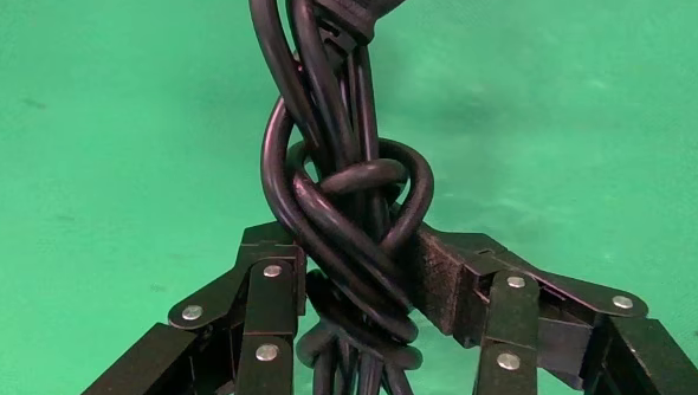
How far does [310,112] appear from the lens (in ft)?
0.450

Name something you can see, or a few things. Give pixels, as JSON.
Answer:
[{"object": "thick black knotted power cord", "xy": [342, 209]}]

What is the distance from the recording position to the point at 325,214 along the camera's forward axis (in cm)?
13.4

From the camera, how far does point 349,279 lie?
0.451 ft

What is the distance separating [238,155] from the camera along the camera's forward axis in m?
0.210

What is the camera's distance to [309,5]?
0.132 meters

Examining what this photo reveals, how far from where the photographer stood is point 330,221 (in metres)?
0.134

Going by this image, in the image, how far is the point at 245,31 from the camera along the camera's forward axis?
200mm
